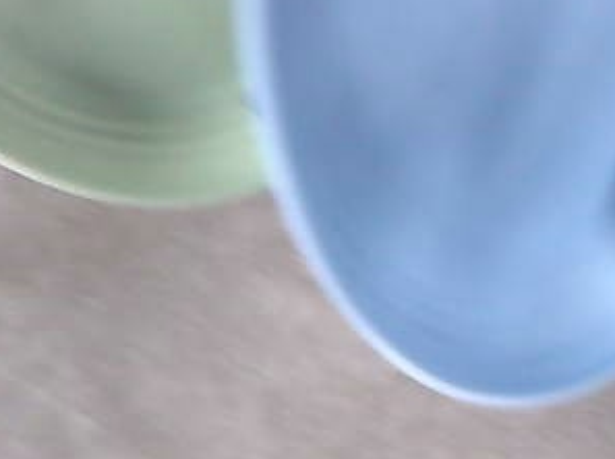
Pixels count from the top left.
Q: Find a blue plate. Give the pixel, then the depth in inches.
A: (510, 89), 10 inches
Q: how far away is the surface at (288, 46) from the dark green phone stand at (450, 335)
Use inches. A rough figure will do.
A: Not in view.
Q: At what distance from the camera does the surface at (88, 327) appear? Use inches. A rough figure will do.
A: 14
